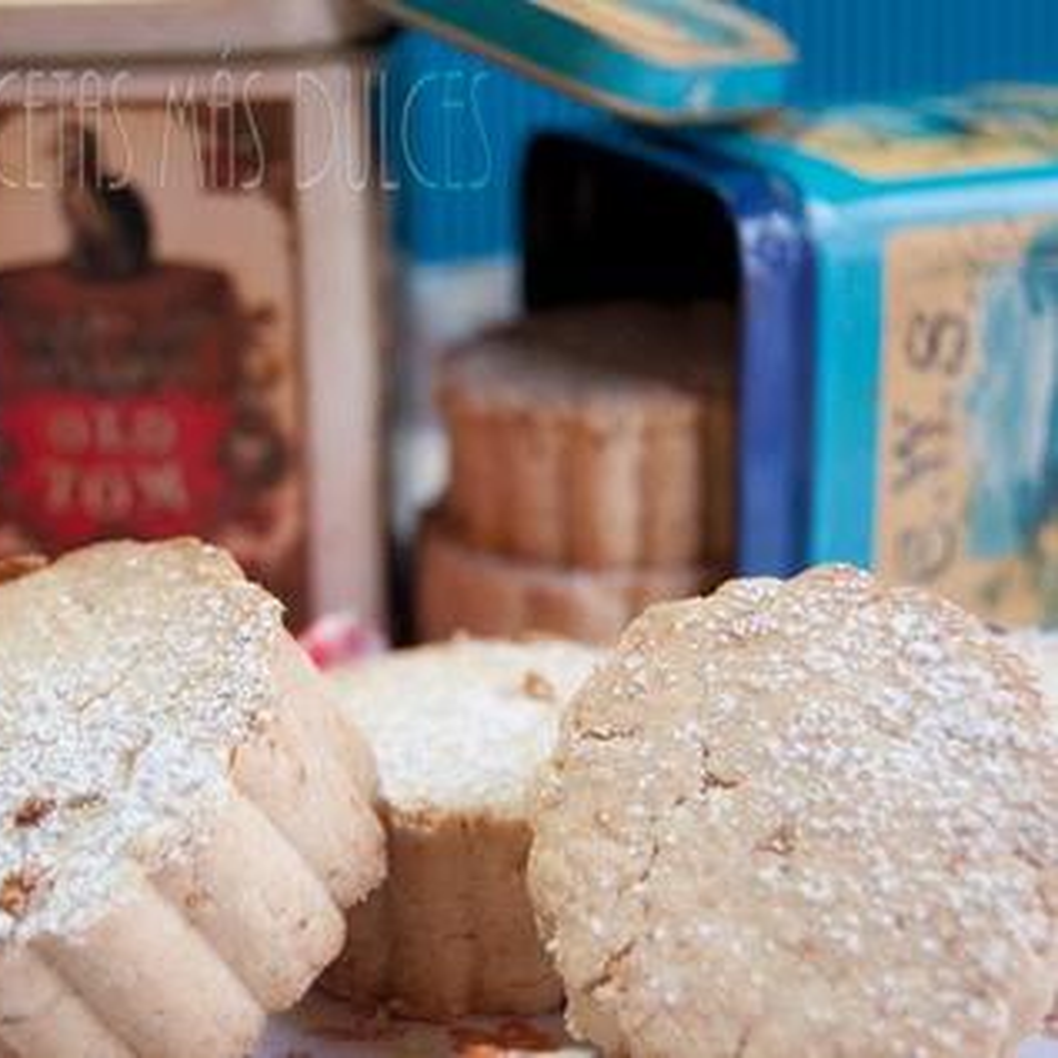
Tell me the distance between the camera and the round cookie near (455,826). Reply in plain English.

375 mm, roughly.

